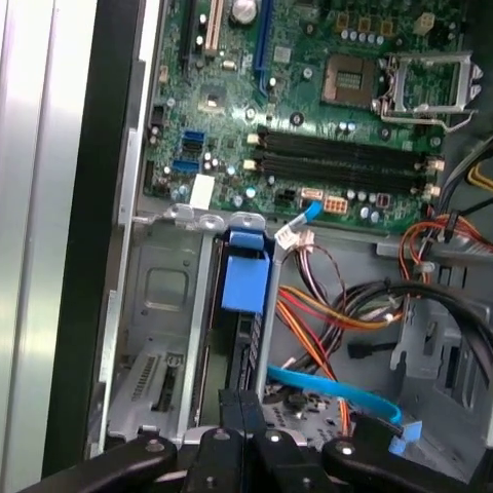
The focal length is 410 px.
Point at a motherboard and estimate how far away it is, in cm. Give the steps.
Pixel: (292, 103)
Edges: (156, 86), (466, 121)
Apparent size = sqrt((466 - 156)^2 + (121 - 86)^2) = 312 px
True size ≈ 25.3 cm
Distance from the camera = focal length * true size / apparent size = 410 * 25.3 / 312 = 33.2 cm
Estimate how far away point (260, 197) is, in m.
0.343
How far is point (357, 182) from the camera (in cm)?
33.9
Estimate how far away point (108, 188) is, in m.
0.186
